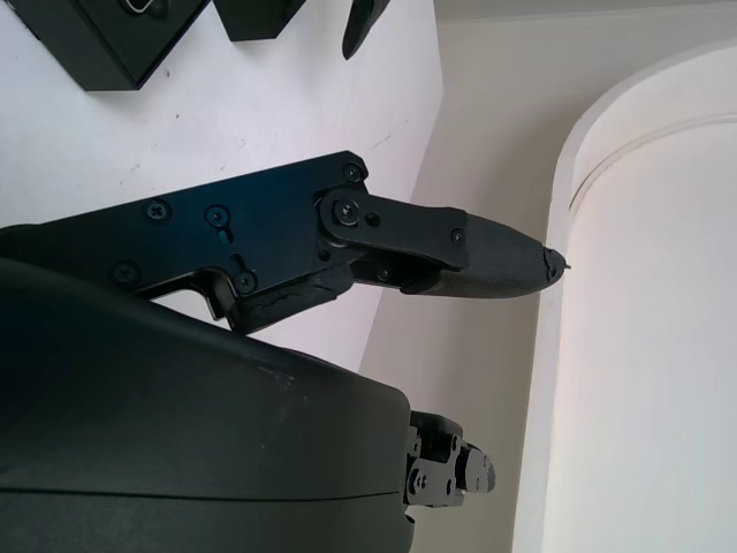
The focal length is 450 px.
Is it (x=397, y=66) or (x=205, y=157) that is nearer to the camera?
(x=205, y=157)

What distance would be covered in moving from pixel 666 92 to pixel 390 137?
742 millimetres

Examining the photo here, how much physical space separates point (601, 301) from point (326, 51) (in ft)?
2.563

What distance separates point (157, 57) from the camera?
9.30 inches

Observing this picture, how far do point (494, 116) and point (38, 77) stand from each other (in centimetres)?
111.0

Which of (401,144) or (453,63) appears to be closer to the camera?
(401,144)

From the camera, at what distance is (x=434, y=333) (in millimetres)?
1002

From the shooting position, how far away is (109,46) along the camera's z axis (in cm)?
21.1

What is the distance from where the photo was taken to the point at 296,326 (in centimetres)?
51.7

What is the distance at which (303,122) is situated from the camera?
46.9 cm

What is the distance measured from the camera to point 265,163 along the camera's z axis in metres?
0.414

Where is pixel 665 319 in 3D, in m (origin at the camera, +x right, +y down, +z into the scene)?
(0.582, 0.086, 0.911)

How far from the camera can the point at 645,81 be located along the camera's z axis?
3.296 ft

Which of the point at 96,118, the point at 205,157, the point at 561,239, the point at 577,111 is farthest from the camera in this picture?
the point at 577,111

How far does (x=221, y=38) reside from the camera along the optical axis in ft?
1.106

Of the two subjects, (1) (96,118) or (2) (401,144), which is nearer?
(1) (96,118)

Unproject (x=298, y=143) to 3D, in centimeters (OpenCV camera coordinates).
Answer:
(-8.1, -13.8, 46.5)

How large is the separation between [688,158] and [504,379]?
0.690 meters

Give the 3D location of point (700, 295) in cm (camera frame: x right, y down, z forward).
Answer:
(65.5, 3.7, 90.9)

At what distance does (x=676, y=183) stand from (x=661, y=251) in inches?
7.38

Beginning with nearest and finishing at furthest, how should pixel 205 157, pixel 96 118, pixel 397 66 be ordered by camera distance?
pixel 96 118, pixel 205 157, pixel 397 66

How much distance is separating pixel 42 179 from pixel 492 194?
99.6 centimetres

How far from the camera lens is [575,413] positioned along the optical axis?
0.880 m
